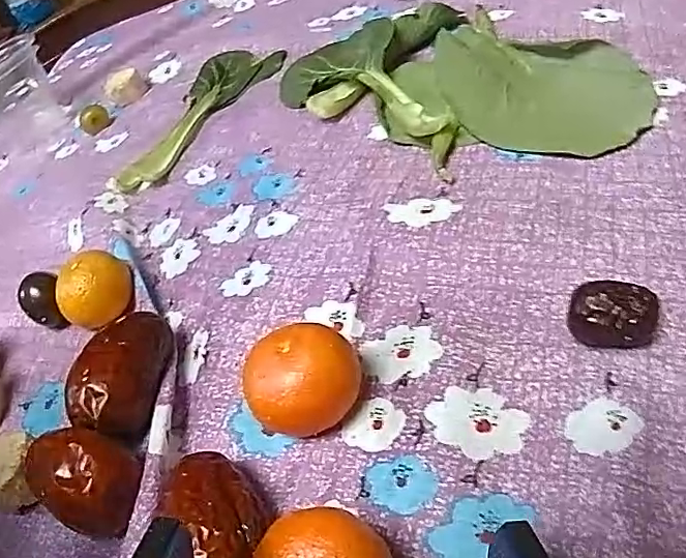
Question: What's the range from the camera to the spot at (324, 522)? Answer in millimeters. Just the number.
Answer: 130

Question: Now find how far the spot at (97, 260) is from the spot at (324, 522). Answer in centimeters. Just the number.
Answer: 16.5

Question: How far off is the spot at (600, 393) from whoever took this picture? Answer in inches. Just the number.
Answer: 6.3

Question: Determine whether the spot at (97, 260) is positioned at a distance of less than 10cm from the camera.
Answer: No.

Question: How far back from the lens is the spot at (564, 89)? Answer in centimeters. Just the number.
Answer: 27.5

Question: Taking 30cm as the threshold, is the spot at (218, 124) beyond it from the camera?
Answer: Yes.

